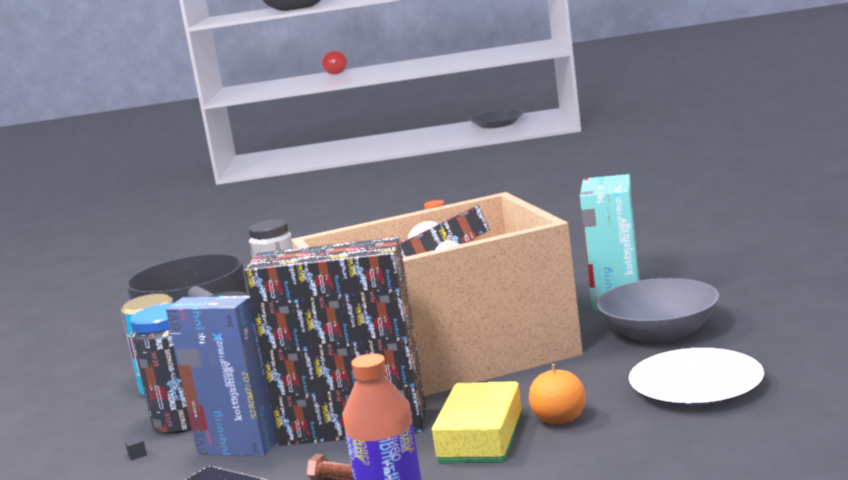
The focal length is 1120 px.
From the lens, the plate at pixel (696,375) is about 128 centimeters away.
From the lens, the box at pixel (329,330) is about 122 centimeters away.
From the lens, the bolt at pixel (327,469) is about 116 centimeters away.
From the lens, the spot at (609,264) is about 150 centimeters away.
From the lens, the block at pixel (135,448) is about 128 centimeters away.
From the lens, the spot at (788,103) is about 266 centimeters away.
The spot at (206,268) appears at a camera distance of 174 centimeters.
